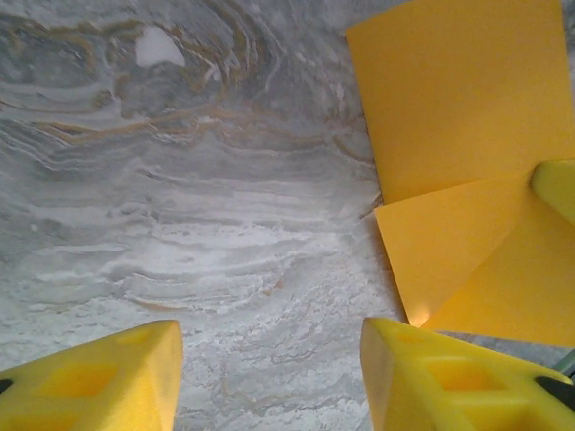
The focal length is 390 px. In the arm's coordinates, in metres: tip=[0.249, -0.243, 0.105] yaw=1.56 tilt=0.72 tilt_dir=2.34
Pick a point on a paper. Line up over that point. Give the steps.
Paper: at (462, 68)
Where the gripper would land: (161, 280)
Error right in the picture ~ 0.139 m
Error up in the picture ~ 0.104 m
Picture right, in the arm's axes = (cos(yaw), sin(yaw)) = (cos(1.56), sin(1.56)) = (0.011, 1.000)
Picture up, in the arm's axes = (-sin(yaw), cos(yaw)) = (-1.000, 0.011)
Move = error right * picture right + error up * picture up = 0.139 * (0.011, 1.000) + 0.104 * (-1.000, 0.011) = (-0.102, 0.140) m
Target = tip + move = (0.249, -0.243) + (-0.102, 0.140) = (0.147, -0.103) m
Distance to move = sqrt((-0.102)**2 + 0.140**2) = 0.173 m
Lined up before moving (within 0.02 m)? 0.173 >= 0.02, so no
